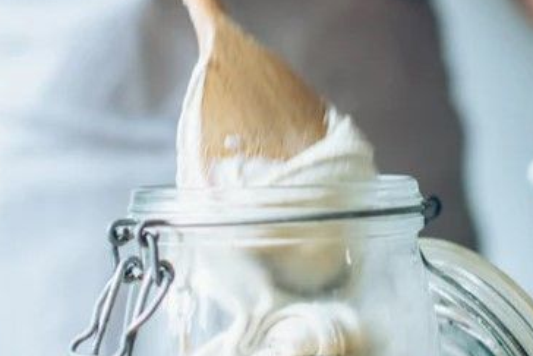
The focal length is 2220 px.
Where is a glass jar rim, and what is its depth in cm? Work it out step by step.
Pixel: (281, 204)
Edges: (129, 207), (434, 201)
Apparent span = sqrt((434 - 129)**2 + (207 - 201)**2) = 305 px
Real span ~ 9.9 cm
Distance from the camera = focal length * real span / apparent span = 2220 * 9.9 / 305 = 72.1 cm
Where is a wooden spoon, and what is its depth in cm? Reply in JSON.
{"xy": [227, 50], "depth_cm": 77.5}
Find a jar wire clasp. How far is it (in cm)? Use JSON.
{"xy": [135, 306], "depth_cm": 75.5}
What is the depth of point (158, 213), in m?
0.731
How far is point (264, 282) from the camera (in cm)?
72.8
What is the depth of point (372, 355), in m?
0.728
